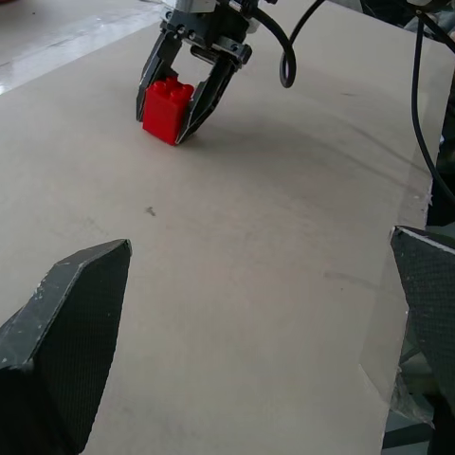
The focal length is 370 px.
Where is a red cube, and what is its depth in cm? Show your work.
Pixel: (168, 109)
Edge pixels: (154, 135), (174, 77)
Size in the image = √((174 − 154)² + (135 − 77)²) = 61 px
Actual size ≈ 4.8 cm
Distance = focal length × actual size / size in the image = 370 × 4.8 / 61 = 29.1 cm
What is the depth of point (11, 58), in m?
0.34
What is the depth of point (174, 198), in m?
0.26
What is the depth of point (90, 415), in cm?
7.3
